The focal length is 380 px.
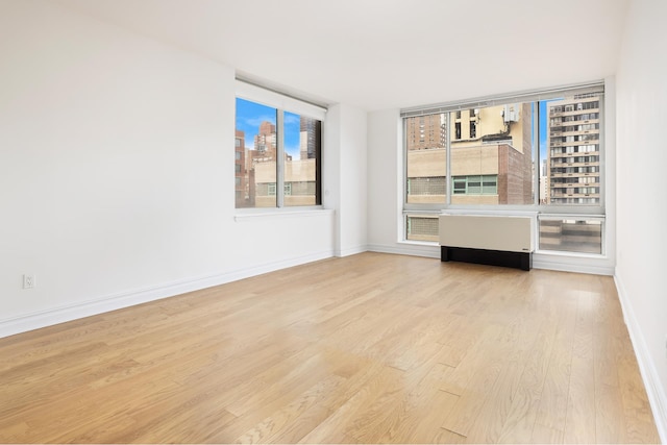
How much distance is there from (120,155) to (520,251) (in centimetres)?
462

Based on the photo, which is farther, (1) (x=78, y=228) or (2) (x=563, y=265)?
(2) (x=563, y=265)

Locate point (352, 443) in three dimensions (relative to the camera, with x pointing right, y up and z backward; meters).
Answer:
(0.07, -0.84, -1.43)

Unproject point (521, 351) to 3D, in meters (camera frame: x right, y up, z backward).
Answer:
(1.14, -0.78, -2.28)

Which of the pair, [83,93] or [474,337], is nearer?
[474,337]

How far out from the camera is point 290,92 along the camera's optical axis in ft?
17.0

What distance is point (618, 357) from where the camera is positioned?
219cm

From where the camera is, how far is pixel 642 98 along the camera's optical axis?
2250 millimetres

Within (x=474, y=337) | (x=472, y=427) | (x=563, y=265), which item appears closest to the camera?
(x=472, y=427)

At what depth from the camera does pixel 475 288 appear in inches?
154

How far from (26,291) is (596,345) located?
12.8ft

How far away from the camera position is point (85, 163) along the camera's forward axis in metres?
3.02

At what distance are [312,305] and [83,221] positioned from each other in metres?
1.97

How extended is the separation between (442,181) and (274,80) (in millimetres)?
3061

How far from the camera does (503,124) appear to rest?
5438 millimetres

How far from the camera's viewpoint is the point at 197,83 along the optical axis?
12.6ft

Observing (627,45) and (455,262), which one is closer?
(627,45)

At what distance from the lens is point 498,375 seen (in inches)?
77.7

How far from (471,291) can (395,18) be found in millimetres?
2608

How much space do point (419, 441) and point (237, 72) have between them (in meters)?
4.12

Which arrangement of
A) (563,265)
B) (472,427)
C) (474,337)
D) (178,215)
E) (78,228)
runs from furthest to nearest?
(563,265) → (178,215) → (78,228) → (474,337) → (472,427)

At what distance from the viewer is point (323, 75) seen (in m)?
4.50

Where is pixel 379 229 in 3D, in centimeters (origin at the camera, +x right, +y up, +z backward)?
(79, -12, -645)
